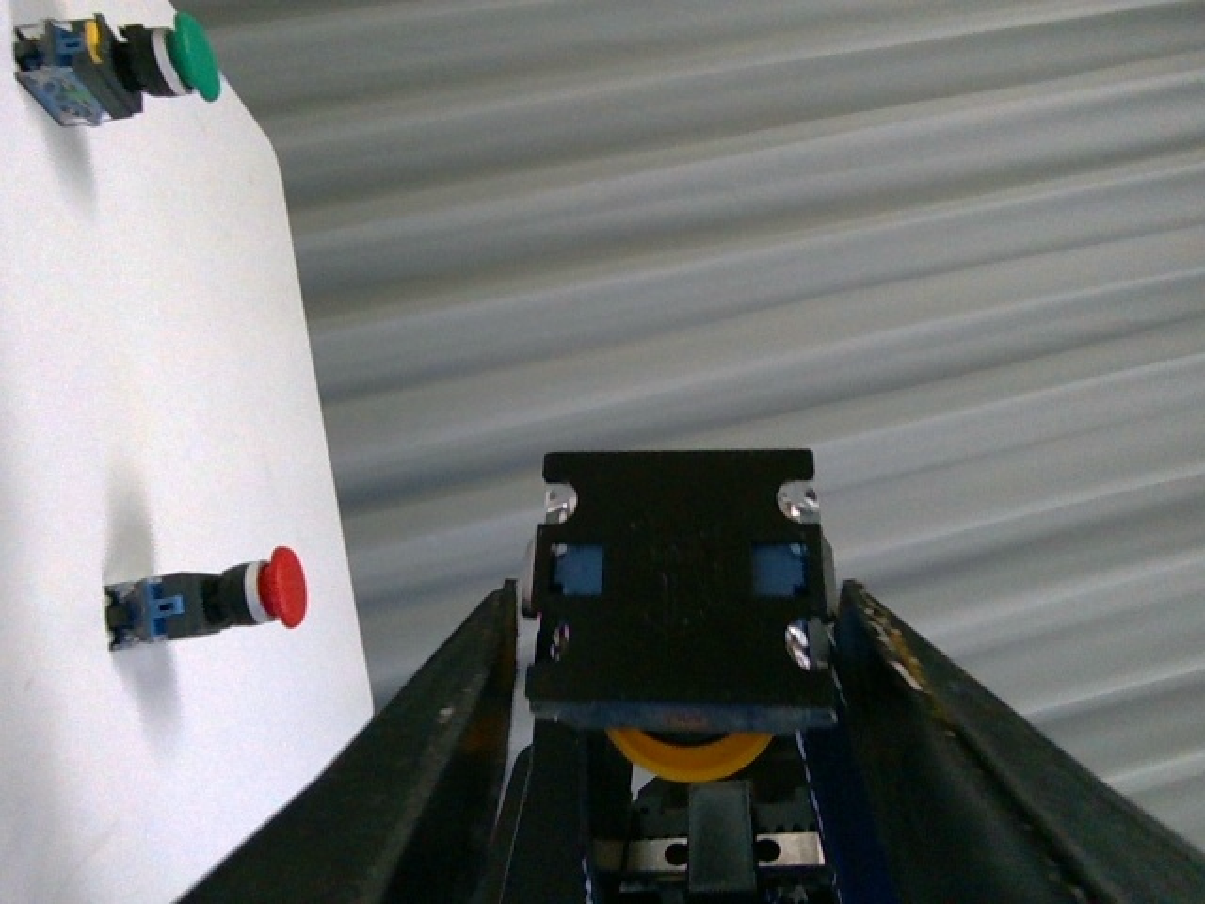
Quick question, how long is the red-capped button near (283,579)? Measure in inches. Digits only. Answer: 1.4
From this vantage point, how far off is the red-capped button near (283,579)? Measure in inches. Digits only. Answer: 13.4
